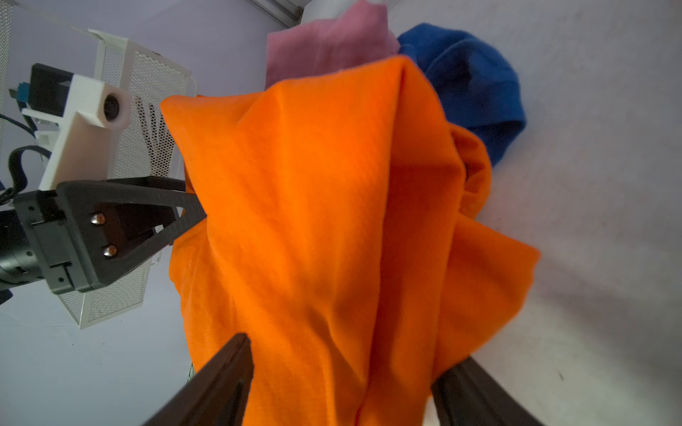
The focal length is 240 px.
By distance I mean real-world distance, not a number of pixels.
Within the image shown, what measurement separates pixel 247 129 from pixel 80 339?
2.048ft

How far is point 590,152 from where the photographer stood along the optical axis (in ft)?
0.340

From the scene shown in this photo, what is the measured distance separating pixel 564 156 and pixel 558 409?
102mm

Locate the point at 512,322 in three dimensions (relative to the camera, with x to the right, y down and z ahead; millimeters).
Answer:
(86, 52, 117)

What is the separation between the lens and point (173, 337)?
1.782ft

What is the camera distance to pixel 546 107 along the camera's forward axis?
0.118 m

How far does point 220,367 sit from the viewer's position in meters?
0.075

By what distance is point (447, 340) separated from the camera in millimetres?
78

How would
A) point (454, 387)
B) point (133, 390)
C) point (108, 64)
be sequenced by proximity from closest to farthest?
point (454, 387) < point (108, 64) < point (133, 390)

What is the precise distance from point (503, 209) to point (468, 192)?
1.21 inches

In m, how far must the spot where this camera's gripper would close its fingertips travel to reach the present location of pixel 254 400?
0.055

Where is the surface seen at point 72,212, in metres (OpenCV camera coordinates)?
(-0.163, 0.002, 0.147)

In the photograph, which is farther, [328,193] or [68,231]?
[68,231]

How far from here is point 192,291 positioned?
159 mm

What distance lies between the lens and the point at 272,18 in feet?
1.423

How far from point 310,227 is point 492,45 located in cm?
15.2

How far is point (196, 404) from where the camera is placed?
63 millimetres

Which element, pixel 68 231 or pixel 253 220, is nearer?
pixel 253 220

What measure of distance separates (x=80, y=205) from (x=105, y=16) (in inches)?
13.19

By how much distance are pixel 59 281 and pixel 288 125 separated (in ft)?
0.630

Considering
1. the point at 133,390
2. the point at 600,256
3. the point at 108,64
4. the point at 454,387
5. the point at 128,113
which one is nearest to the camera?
the point at 454,387

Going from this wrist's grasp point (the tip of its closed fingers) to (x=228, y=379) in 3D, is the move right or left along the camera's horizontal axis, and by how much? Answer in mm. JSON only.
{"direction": "left", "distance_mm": 37}

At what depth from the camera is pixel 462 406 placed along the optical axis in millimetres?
73

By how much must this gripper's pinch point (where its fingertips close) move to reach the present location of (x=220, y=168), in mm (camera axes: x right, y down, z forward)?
(-54, -68, 15)

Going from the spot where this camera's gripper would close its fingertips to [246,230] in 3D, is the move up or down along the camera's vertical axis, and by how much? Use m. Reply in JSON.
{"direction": "up", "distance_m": 0.041}

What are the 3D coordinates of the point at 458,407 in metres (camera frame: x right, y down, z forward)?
(0.038, 0.059, 0.076)
